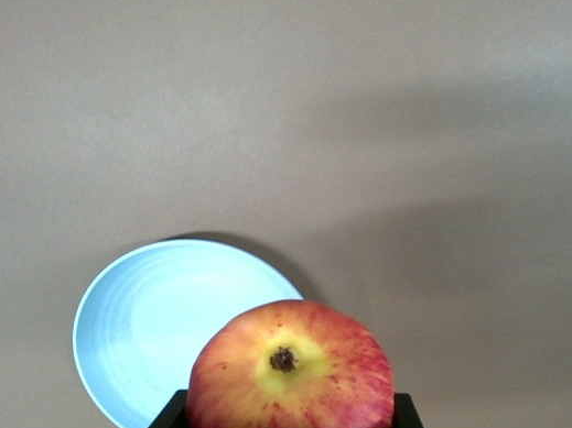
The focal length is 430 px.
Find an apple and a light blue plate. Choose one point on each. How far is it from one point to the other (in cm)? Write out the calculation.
Apple: at (290, 394), depth ≈ 12.0 cm
Light blue plate: at (151, 311), depth ≈ 35.0 cm
Gap in the image plane ≈ 13.0 cm
Depth gap = 35.0 − 12.0 = 23.0 cm
Straight-line distance = √(gap in the image plane² + depth gap²) = √(13.0² + 23.0²) = 26.4 cm
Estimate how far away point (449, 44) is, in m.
0.29
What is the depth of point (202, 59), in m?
0.29
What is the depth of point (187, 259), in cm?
33.0
